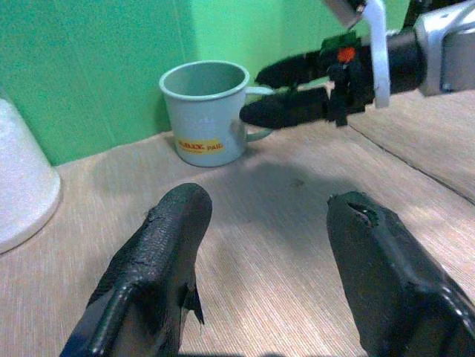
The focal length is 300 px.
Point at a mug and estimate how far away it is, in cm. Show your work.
Pixel: (213, 134)
Edge pixels: (209, 61), (235, 158)
Size in pixels = sqrt((235 - 209)^2 + (158 - 61)^2) = 100 px
True size: about 10.6 cm
Depth = focal length * true size / size in pixels = 300 * 10.6 / 100 = 31.8 cm
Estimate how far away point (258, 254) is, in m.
0.234
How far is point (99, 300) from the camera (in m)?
0.058
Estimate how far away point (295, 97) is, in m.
0.235
